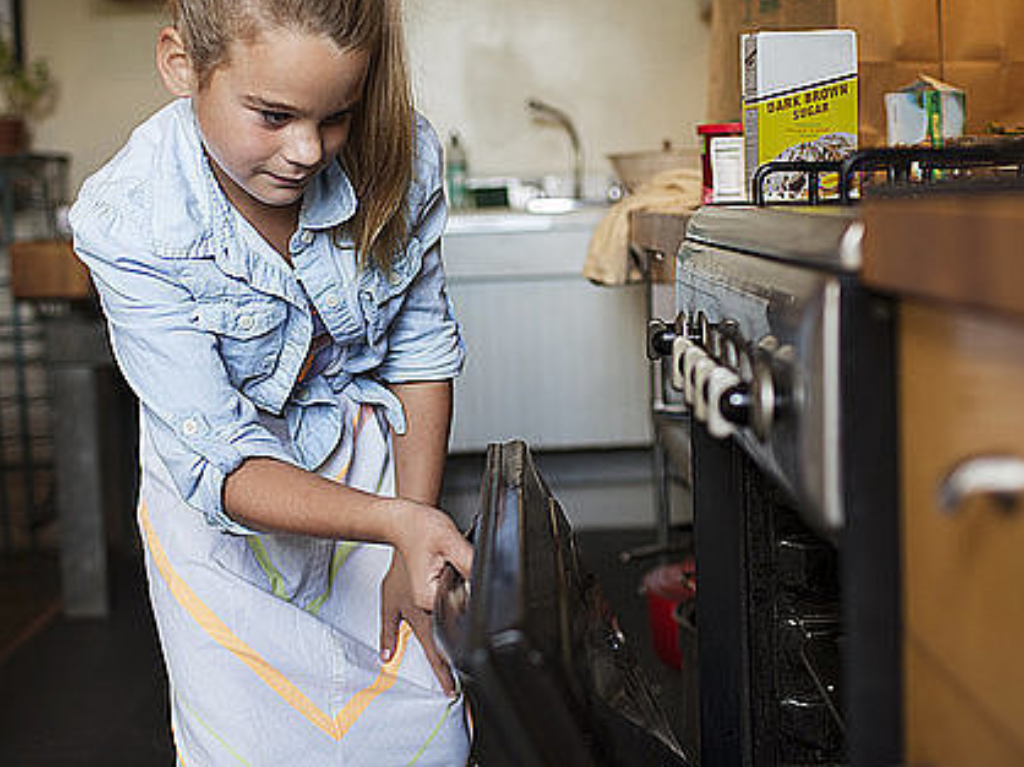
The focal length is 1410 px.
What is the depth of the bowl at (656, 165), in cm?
260.9
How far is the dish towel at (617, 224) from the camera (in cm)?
223.4
